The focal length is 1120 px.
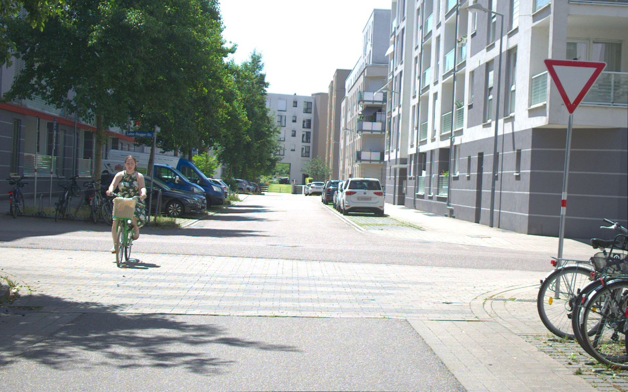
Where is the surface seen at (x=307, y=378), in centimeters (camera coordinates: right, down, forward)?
(-3, 142, 856)

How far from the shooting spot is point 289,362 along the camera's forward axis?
9.33 m

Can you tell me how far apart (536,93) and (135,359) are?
26.2m

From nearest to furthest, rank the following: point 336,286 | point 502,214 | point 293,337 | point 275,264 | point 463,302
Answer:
1. point 293,337
2. point 463,302
3. point 336,286
4. point 275,264
5. point 502,214

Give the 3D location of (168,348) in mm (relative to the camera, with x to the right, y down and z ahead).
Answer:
(-1259, 1362, 9848)

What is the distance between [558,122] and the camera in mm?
30759

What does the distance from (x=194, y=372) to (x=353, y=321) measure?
11.8 ft

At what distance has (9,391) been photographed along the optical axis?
7701mm

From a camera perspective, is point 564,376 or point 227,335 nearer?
point 564,376

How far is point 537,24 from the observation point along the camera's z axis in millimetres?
34038

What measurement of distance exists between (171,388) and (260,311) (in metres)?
4.89

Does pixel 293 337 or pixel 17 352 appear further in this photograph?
pixel 293 337

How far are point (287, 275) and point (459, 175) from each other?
3187 cm

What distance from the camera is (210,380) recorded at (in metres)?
8.41

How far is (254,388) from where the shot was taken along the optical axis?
8.19m

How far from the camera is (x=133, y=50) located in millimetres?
31830

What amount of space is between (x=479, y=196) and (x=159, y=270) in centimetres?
2748

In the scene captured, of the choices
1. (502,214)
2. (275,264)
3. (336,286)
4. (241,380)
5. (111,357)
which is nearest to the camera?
(241,380)

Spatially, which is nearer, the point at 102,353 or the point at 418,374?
the point at 418,374

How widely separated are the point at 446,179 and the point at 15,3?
3983 cm

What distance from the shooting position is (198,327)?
1137cm

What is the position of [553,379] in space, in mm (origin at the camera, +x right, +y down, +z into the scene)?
(1915, 1477, 8874)

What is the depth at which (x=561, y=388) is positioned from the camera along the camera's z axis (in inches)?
331
